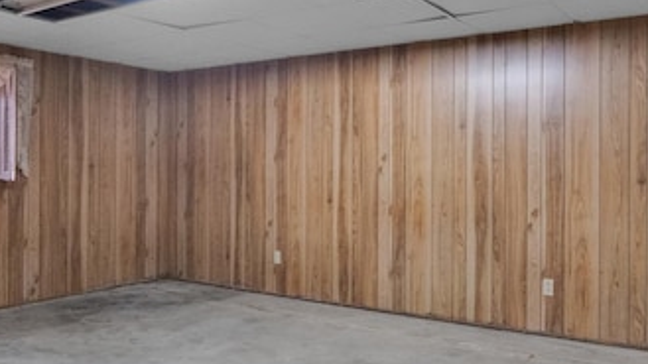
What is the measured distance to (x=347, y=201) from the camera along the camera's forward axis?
493 centimetres

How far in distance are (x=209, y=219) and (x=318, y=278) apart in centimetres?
147

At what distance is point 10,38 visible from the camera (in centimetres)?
462

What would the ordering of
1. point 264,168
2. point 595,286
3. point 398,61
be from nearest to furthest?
point 595,286, point 398,61, point 264,168

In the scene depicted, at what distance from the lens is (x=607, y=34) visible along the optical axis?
3.63 meters

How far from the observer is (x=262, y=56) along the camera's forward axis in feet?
17.0

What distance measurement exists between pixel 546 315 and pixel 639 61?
5.98 ft

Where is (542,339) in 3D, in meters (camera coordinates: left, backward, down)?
(-1.51, -3.87, 1.08)

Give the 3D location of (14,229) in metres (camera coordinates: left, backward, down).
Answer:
(2.58, -5.07, 0.39)

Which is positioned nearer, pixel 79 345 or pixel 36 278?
pixel 79 345

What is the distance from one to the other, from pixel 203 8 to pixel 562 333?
3.23 m

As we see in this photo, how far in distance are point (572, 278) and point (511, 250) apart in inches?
17.8

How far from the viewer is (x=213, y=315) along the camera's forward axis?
15.4 feet

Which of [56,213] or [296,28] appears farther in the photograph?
[56,213]

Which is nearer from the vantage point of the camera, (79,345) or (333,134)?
(79,345)

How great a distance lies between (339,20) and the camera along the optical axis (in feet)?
12.7

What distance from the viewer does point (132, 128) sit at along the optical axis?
5955 millimetres

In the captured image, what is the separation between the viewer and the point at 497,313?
4145 millimetres

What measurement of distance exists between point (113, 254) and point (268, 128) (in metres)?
1.99

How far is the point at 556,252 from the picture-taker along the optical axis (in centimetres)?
388

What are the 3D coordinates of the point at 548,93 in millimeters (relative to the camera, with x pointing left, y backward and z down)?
(-1585, -3889, -625)

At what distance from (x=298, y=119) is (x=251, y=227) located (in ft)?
3.88

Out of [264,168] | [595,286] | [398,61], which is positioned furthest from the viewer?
[264,168]
